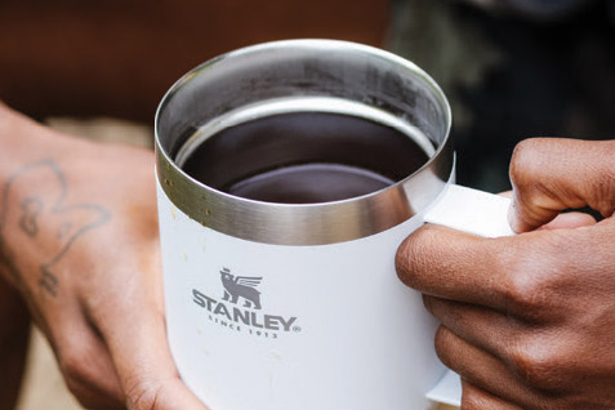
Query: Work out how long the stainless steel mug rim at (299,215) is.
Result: Roughly 84 mm.
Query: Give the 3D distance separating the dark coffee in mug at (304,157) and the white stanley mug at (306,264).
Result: Roughly 66 mm.
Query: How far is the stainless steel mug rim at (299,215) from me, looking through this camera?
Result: Roughly 528 mm.
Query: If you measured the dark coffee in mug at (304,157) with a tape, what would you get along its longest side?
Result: Roughly 76 mm.
